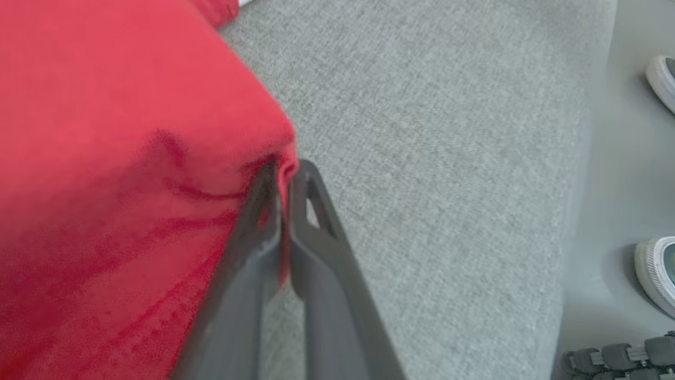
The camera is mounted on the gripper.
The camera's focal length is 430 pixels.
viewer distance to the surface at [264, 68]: 12.2 centimeters
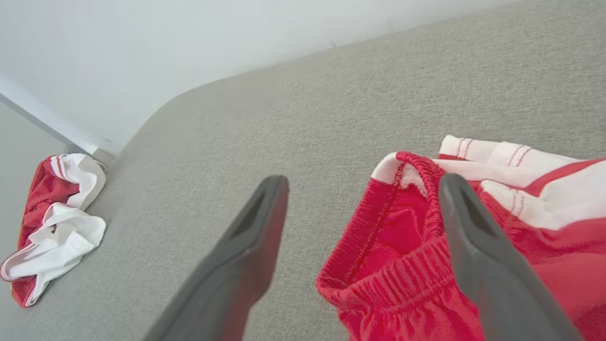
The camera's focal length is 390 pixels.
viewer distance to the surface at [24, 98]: 108.2 centimeters
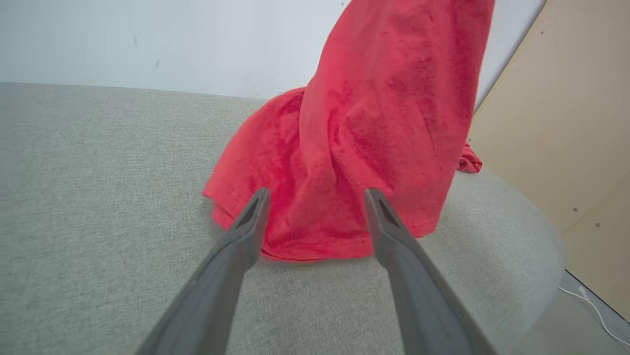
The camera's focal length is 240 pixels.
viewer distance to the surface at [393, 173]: 18.7 centimeters
